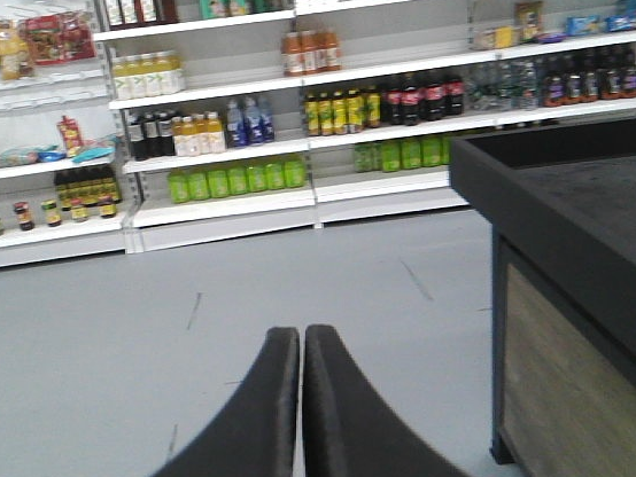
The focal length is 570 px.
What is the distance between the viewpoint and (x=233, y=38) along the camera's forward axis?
282.0 centimetres

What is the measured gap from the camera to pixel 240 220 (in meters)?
2.769

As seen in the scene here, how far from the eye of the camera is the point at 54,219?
2785 millimetres

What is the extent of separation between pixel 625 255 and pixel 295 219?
222.0 cm

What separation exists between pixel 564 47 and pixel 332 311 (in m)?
1.711

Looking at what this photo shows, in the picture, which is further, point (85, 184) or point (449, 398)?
point (85, 184)

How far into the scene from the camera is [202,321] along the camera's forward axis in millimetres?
2075

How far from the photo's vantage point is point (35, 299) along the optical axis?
2.387 metres

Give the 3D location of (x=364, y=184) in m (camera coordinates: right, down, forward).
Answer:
(0.236, -0.279, 2.908)

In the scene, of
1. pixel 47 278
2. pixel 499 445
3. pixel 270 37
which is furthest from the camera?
pixel 270 37

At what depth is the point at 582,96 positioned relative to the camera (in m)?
2.806

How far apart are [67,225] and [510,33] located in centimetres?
234.0

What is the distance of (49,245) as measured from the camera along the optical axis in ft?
8.907

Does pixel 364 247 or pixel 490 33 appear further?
pixel 490 33

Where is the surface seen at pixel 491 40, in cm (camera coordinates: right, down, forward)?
(83.3, -95.4, 276.1)

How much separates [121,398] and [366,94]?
5.997 feet

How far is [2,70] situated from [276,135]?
4.466 feet

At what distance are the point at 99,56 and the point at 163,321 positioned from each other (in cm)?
148.0

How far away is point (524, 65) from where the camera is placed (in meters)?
2.794

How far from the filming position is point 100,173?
292.8cm

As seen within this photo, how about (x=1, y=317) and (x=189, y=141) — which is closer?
(x=1, y=317)

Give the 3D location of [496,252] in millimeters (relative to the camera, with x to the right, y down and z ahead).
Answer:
(351, 28, 1139)

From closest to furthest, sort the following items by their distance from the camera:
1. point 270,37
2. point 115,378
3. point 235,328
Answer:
point 115,378 → point 235,328 → point 270,37
